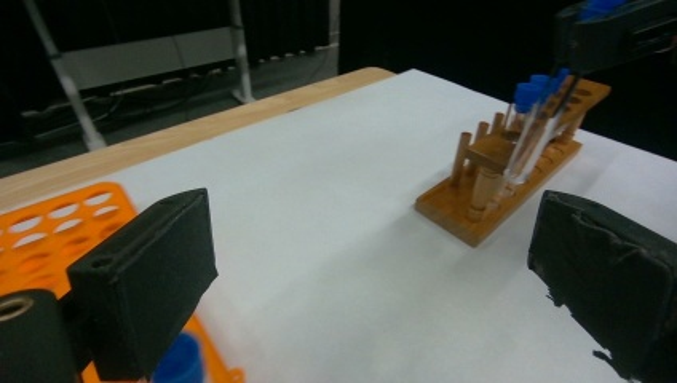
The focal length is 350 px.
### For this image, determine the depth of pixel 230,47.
approximately 1.741 m

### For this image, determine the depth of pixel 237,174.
approximately 0.370 m

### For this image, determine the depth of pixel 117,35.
approximately 1.616 m

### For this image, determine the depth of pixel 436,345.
approximately 0.231 m

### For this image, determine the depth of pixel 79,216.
approximately 0.247 m

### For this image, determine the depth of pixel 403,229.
approximately 0.316 m

